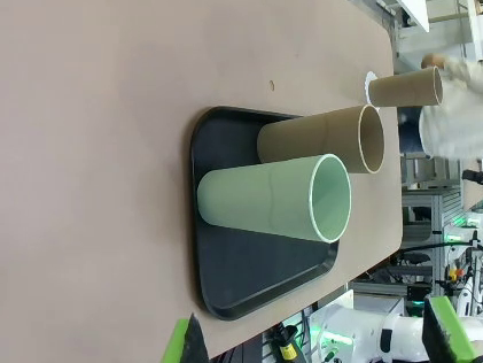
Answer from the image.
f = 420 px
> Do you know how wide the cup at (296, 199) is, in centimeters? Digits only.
7.2
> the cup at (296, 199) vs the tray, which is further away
tray
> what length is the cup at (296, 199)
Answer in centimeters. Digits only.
17.0
